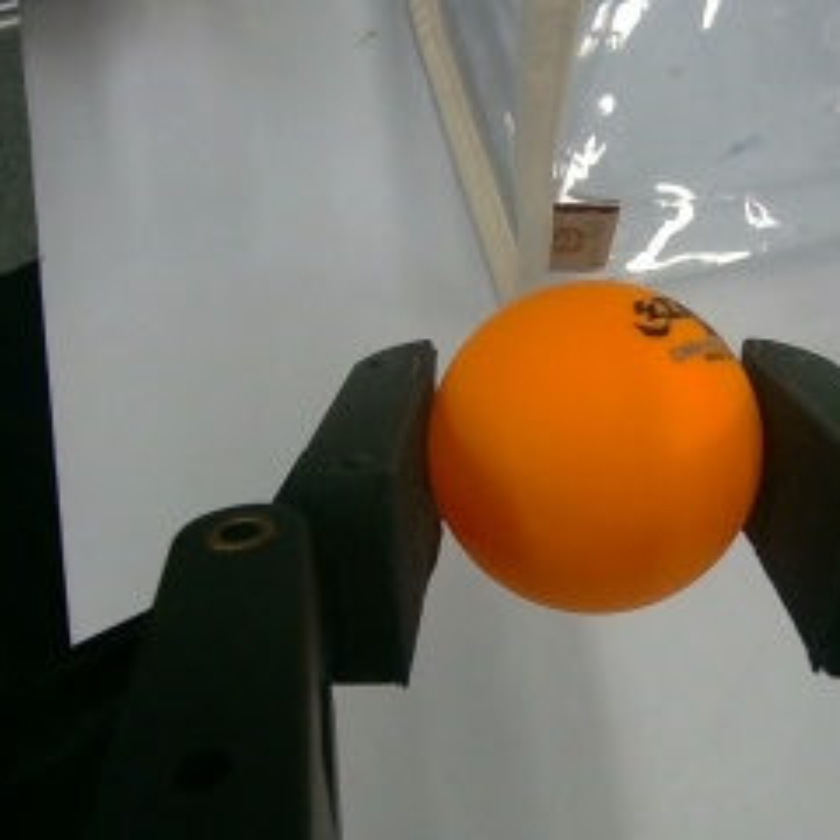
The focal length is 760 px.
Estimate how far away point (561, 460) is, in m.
0.090
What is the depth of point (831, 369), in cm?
9.8
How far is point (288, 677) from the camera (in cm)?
5.7
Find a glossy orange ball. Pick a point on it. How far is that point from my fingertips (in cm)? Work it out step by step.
Where the fingertips would meet: at (593, 478), depth: about 11.2 cm
Glossy orange ball: at (596, 449), depth: about 8.9 cm
Ahead = object depth - fingertip depth = 8.9 - 11.2 = -2.3 cm
Right of the fingertips: about -0.1 cm
Down from the fingertips: about -0.5 cm
Distance = sqrt(ahead^2 + right^2 + down^2) = sqrt((-2.3)^2 + (-0.1)^2 + (-0.5)^2) = 2.4 cm
